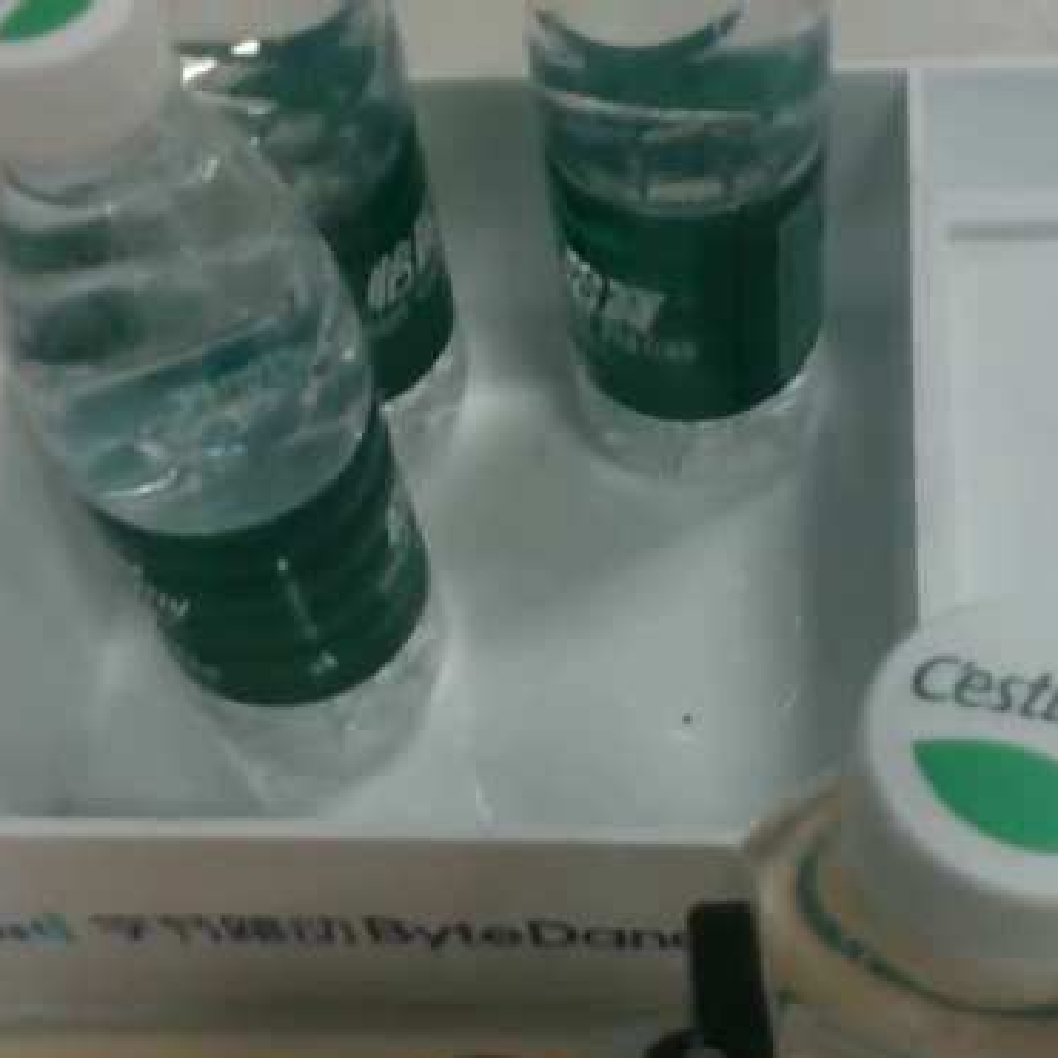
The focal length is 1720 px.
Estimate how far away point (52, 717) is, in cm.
38.5
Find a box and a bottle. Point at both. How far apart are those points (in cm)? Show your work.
Box: pixel (668, 648), depth ~ 40.6 cm
Bottle: pixel (688, 106), depth ~ 33.2 cm
Gap across the image ~ 10.2 cm
Depth gap = 40.6 - 33.2 = 7.4 cm
Distance = sqrt(gap across the image**2 + depth gap**2) = sqrt(10.2**2 + 7.4**2) = 12.6 cm
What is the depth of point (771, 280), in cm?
37.4
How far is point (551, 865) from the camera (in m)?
0.305
